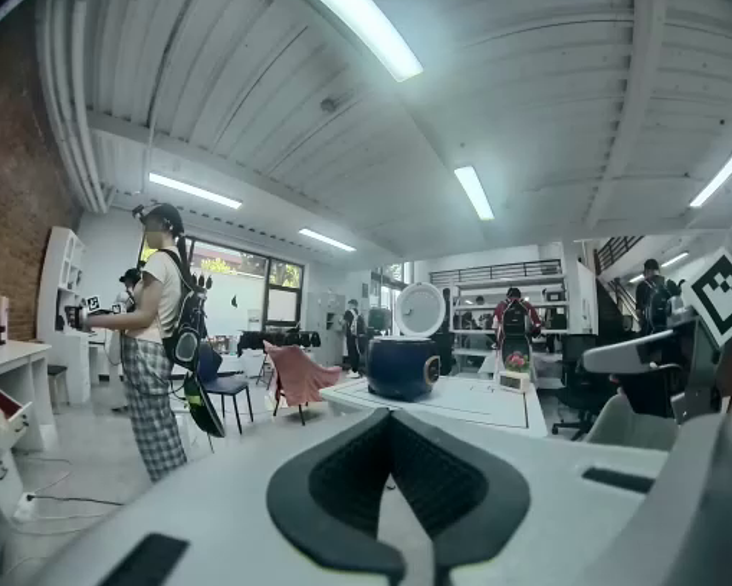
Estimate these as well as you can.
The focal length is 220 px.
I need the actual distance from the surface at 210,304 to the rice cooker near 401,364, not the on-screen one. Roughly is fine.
Around 4.3 meters.
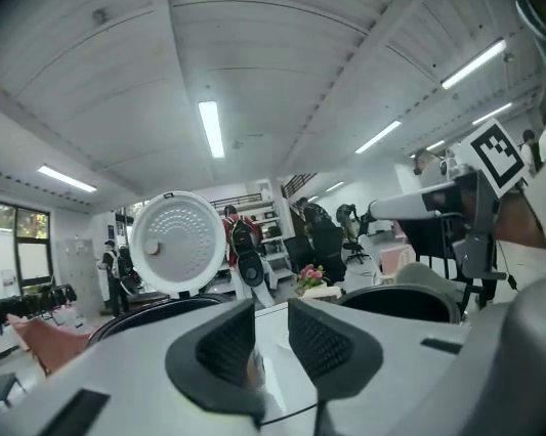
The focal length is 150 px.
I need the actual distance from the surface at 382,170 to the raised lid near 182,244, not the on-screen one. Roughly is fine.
Around 5.6 meters.
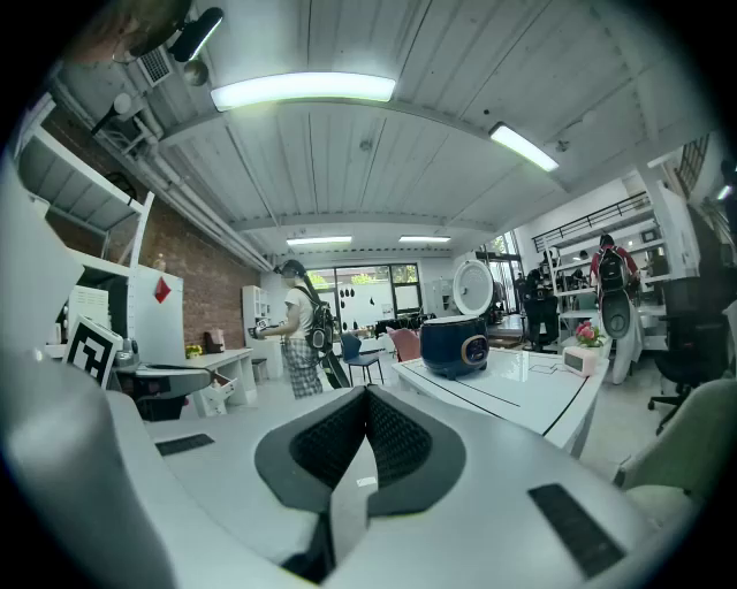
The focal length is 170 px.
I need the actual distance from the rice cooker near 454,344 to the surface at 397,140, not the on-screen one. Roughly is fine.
Around 2.1 meters.
